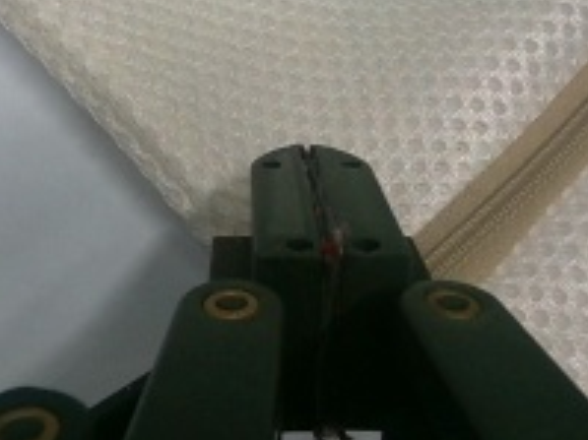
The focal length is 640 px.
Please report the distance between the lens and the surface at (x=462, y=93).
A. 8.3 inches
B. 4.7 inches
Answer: B.
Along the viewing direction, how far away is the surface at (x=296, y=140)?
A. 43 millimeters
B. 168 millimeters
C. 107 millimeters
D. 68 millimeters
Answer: C.
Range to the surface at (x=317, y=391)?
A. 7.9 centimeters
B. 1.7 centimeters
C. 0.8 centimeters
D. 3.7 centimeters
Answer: A.
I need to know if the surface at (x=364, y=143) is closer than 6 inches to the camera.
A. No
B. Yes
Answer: B.
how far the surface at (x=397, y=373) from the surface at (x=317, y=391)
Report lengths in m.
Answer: 0.010 meters.
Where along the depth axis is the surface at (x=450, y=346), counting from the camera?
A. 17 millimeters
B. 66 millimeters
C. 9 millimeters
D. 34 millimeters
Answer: B.
